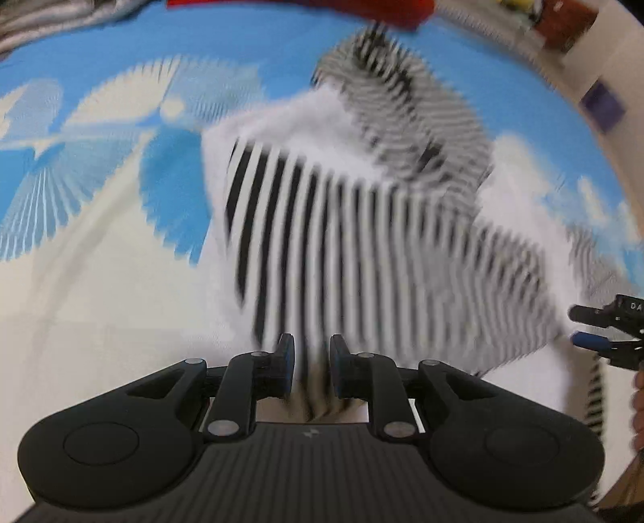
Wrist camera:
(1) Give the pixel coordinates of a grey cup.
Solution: This photo doesn't show any grey cup.
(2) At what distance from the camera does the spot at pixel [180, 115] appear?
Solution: roughly 27.1 cm
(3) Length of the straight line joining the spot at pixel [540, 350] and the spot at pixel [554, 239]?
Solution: roughly 18.3 cm
